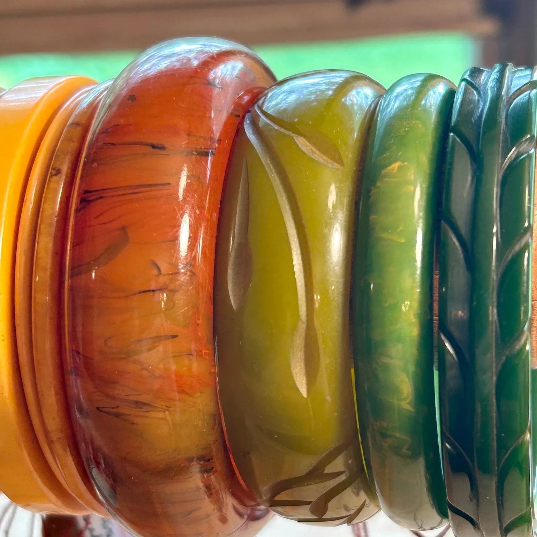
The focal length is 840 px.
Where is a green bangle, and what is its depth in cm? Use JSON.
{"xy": [401, 300], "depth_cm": 14.1}
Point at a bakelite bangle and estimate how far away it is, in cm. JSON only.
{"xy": [295, 296], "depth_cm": 14.4}
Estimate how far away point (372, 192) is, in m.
0.145
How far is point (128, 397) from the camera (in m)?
0.147
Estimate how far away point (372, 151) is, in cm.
14.8
